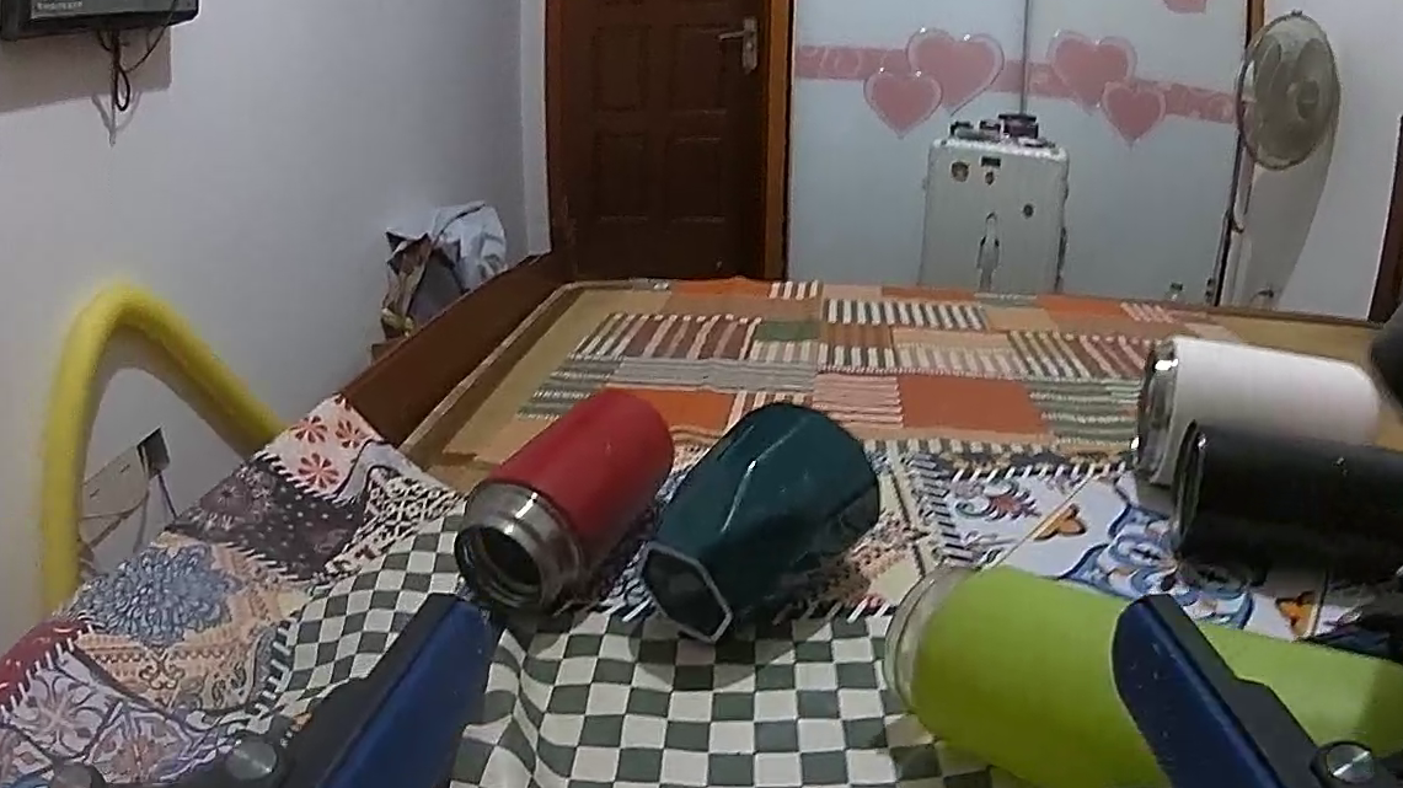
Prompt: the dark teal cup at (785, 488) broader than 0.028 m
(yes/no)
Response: yes

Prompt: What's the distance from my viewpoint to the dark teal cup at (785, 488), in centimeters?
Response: 27.9 cm

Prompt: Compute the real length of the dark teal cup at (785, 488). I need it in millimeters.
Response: 102 mm

